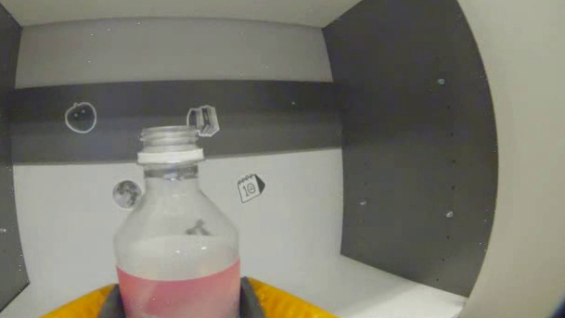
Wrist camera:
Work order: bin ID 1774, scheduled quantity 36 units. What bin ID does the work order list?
The work order lists bin ID 1774.
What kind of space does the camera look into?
A box-like compartment with grey and white walls
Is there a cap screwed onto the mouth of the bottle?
No
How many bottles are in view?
One
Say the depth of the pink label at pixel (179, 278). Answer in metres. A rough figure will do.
0.11
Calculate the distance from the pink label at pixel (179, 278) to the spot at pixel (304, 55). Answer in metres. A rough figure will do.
0.46
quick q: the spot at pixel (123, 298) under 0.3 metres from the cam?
Yes
